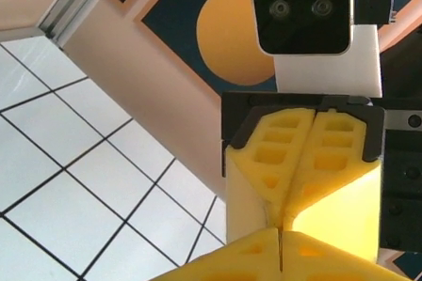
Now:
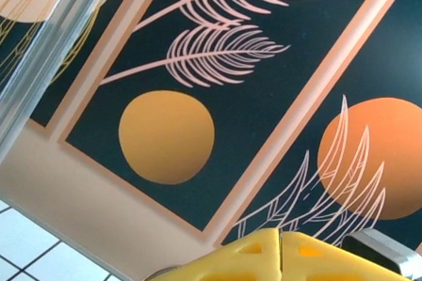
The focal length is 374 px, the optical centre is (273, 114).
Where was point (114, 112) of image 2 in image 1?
[196, 0]
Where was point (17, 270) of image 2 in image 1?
[101, 137]
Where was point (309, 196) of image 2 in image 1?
hidden
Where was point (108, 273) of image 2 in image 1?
[174, 156]
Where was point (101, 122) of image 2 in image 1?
[181, 8]
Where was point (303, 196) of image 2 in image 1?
hidden
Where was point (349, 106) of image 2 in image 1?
out of view
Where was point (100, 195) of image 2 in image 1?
[168, 82]
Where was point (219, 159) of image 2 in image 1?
hidden
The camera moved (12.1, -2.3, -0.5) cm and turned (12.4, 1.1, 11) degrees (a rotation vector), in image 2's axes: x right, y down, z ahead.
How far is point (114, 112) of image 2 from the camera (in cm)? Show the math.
Match in image 1: (196, 0)
Lens distortion: small
With the camera's turn undone = (196, 0) rotated by (-12.4, -1.1, -11) degrees = (179, 100)
Disparity in x = 179 - 114 = 65 px
Pixels from centre = 179 - 273 = -94 px
Depth = (focal length * move right - pixels from centre * move ahead) / disparity = (374 * 12.1 - (-94) * (-0.5)) / 65 = (4525.4 - 47) / 65 = 4478.4 / 65 = 68.9 cm
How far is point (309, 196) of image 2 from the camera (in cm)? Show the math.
Match in image 1: hidden, so can't triangulate
Depth: about 69.3 cm
